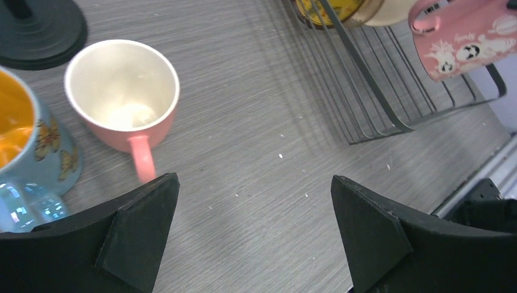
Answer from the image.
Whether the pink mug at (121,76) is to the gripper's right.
No
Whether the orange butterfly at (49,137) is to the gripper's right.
No
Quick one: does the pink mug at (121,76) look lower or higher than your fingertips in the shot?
Higher
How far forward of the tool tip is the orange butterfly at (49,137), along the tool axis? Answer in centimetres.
4.1cm
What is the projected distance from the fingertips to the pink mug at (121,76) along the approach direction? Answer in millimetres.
128mm
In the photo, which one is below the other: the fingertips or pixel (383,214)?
Pixel (383,214)
